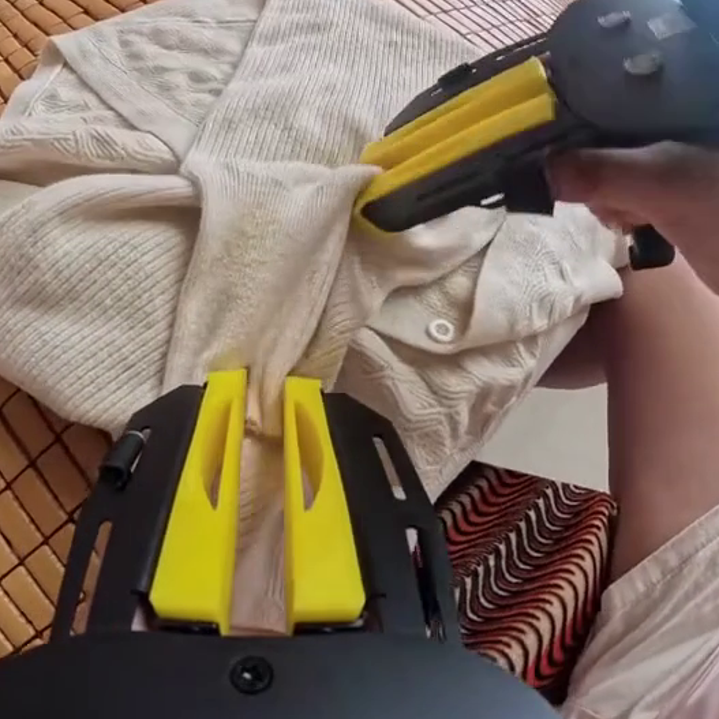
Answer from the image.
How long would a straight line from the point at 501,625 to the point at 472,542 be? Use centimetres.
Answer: Around 10.5 cm
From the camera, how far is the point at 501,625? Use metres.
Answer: Around 0.292 m
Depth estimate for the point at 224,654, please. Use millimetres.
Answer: Around 44 mm
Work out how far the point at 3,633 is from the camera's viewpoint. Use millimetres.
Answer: Around 142 mm
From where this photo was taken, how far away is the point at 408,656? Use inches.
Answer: Around 1.9 in
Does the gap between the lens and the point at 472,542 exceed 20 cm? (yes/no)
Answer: Yes
